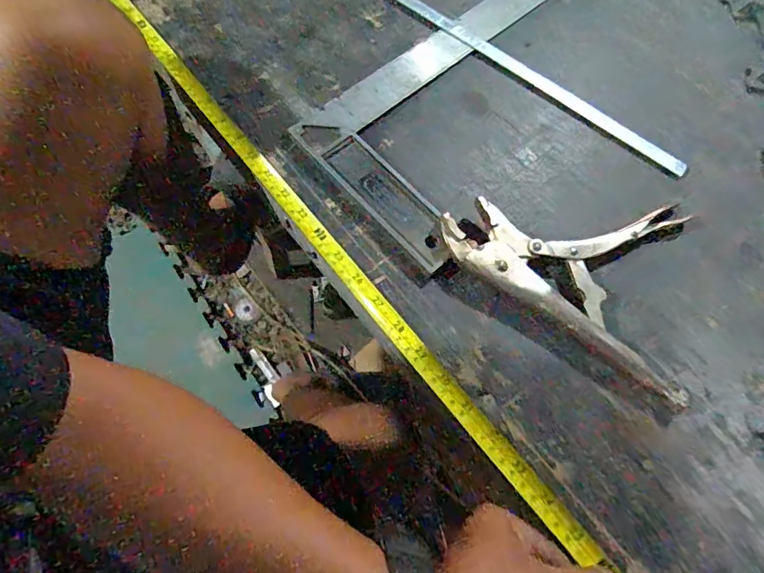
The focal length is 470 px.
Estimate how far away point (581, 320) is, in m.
0.366
